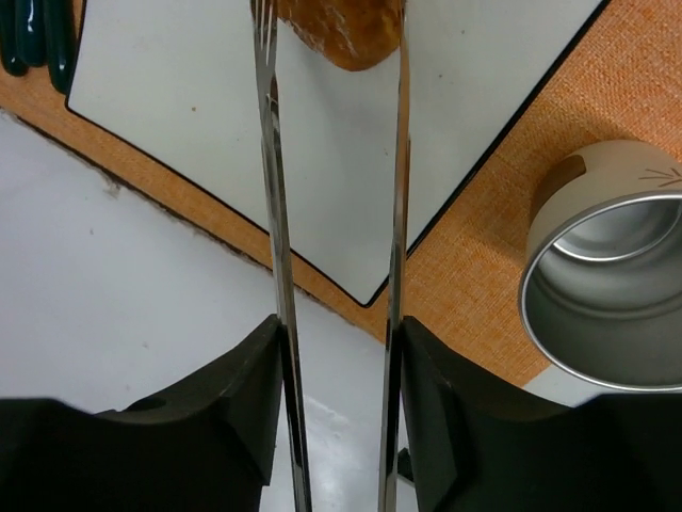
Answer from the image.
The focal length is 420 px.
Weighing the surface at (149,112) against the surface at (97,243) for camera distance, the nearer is the surface at (149,112).
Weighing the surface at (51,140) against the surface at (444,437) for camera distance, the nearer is the surface at (444,437).
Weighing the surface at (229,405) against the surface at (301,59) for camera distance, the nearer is the surface at (229,405).
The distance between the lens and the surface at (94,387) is 0.445 meters.
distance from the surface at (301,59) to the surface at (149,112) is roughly 0.101 meters
